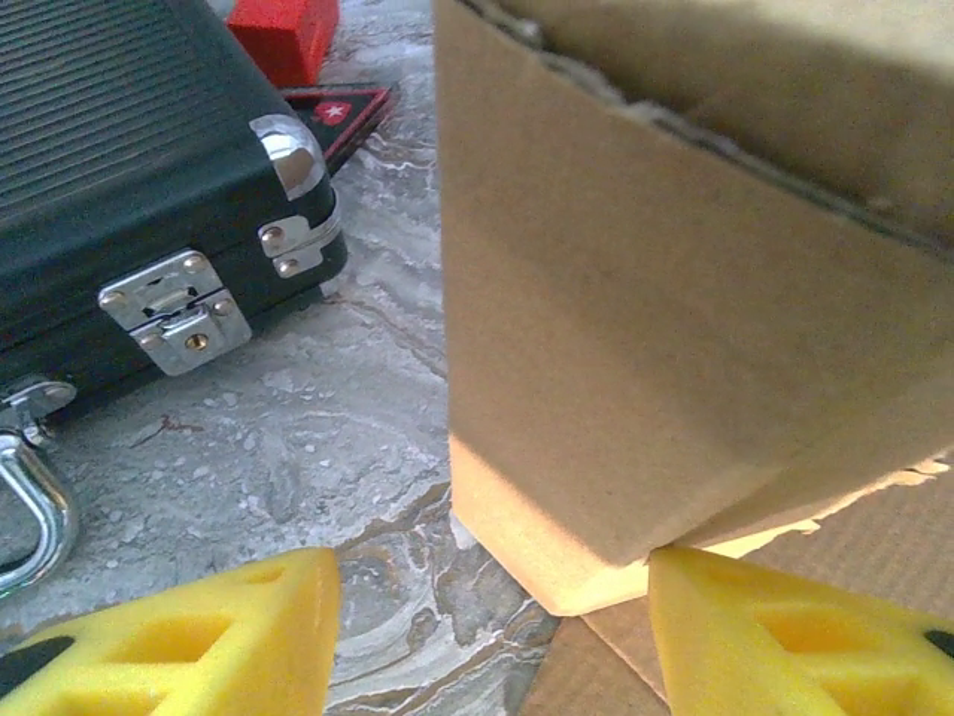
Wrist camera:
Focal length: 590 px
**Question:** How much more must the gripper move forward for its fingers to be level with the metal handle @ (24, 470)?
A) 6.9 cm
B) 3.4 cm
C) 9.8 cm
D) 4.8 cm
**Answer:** D

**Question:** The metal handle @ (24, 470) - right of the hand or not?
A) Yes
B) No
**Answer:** B

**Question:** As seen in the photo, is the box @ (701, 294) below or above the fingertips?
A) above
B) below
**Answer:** A

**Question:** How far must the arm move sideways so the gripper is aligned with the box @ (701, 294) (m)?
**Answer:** 0.017 m to the right.

